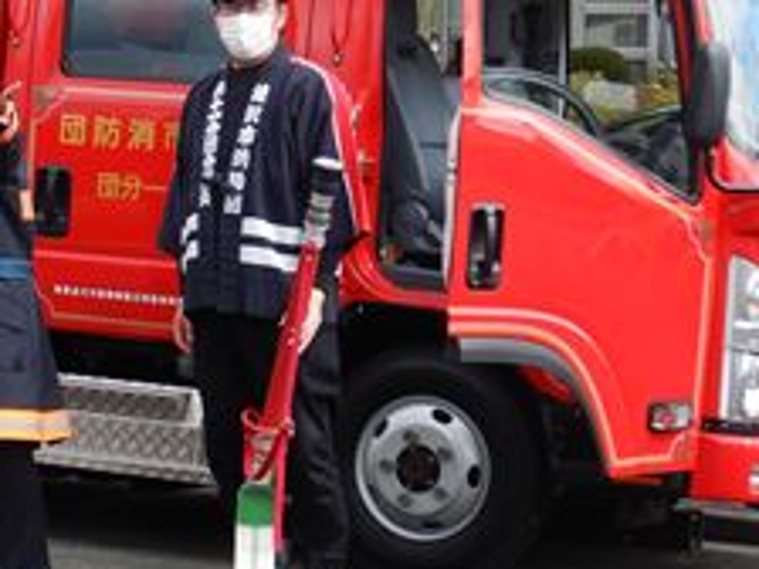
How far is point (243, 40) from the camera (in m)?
7.757
